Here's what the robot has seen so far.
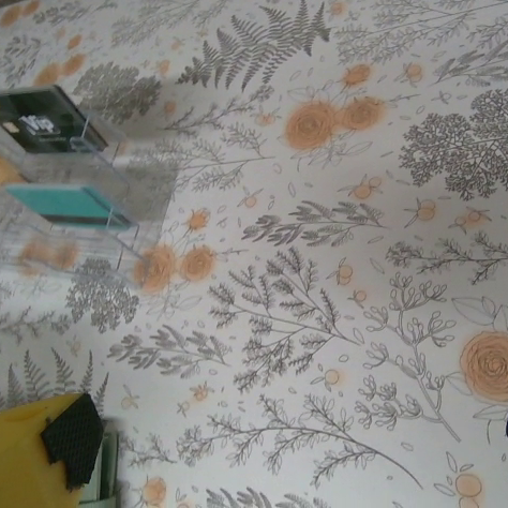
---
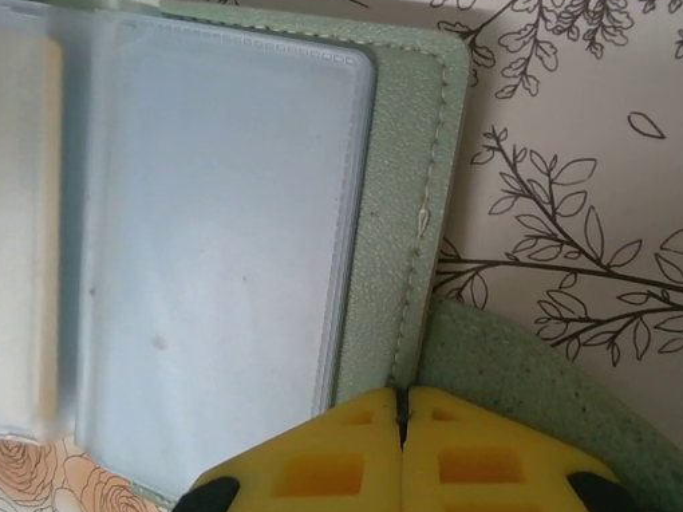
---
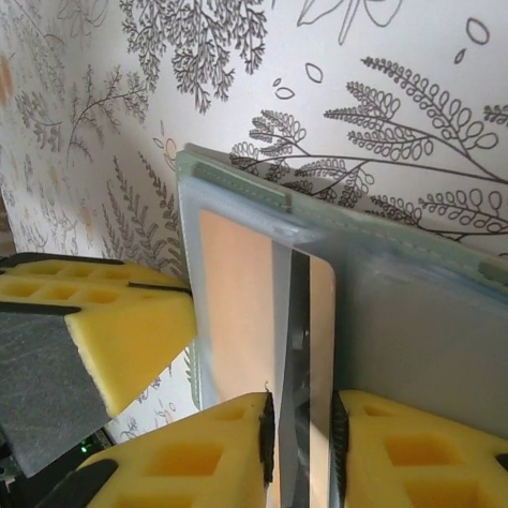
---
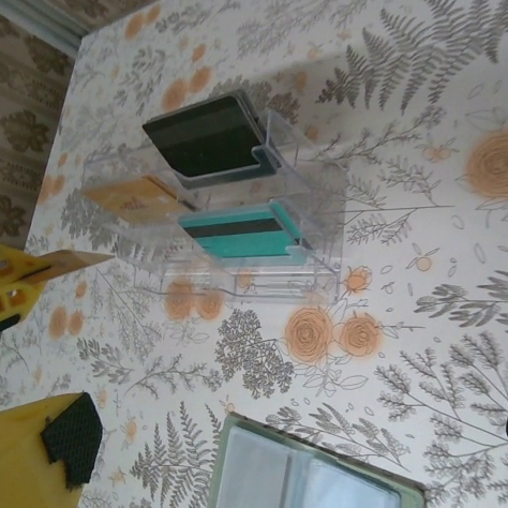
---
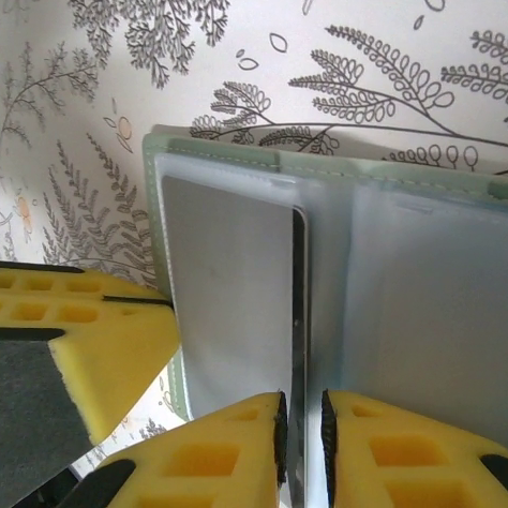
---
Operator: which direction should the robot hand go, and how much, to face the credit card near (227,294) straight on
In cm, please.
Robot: 2.1 cm left and 1.3 cm up
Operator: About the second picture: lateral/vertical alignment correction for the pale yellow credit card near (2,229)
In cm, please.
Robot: 8.6 cm left and 2.1 cm up
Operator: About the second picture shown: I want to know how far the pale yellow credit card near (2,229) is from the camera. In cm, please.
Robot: around 11.2 cm
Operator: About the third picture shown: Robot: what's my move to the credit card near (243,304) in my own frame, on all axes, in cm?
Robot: 1.7 cm left, 0.8 cm up and 3.2 cm forward
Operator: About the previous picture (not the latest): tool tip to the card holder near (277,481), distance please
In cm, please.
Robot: around 23.0 cm
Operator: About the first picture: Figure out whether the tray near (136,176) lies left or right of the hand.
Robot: left
